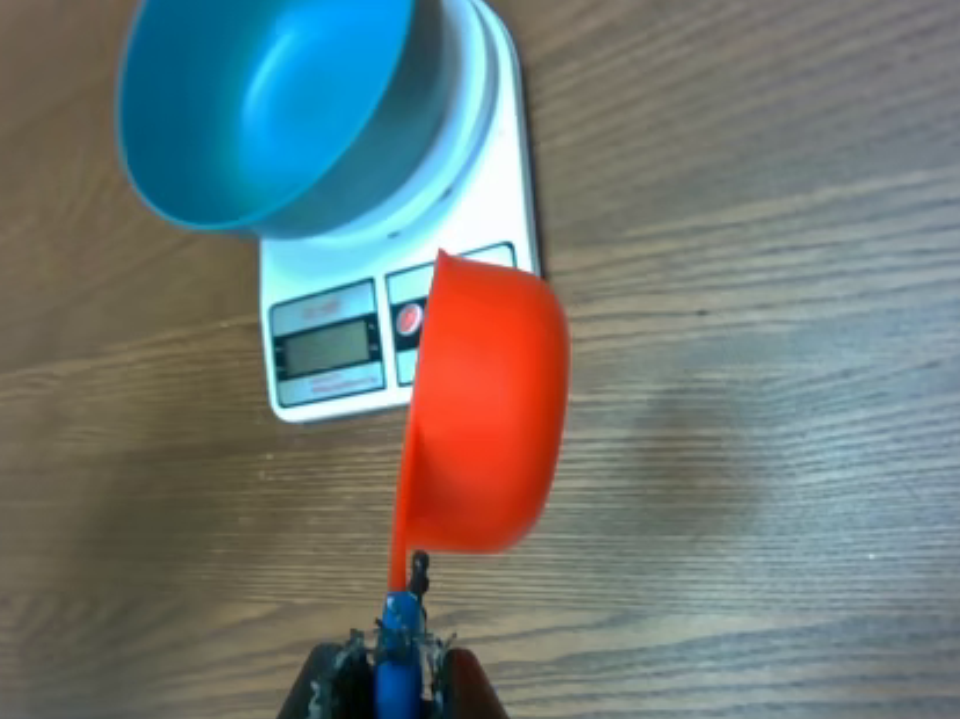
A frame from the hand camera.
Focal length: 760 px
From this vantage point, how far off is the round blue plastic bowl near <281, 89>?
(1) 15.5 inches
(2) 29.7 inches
1
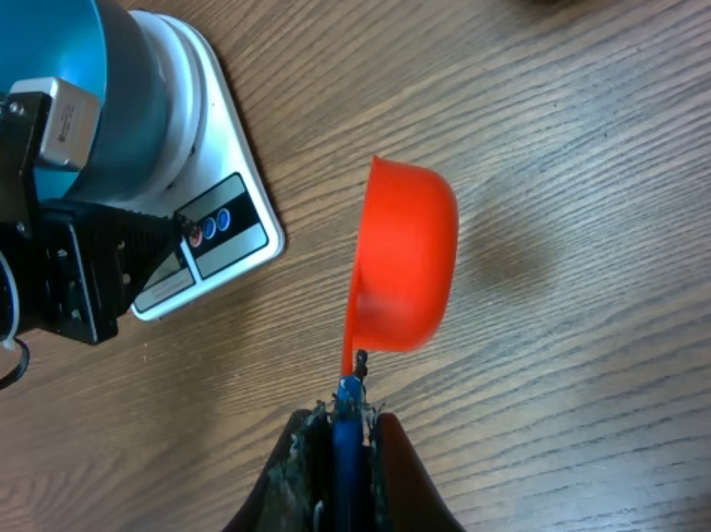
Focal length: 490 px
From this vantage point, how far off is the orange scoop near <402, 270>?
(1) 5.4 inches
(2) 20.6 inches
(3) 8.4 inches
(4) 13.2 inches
1
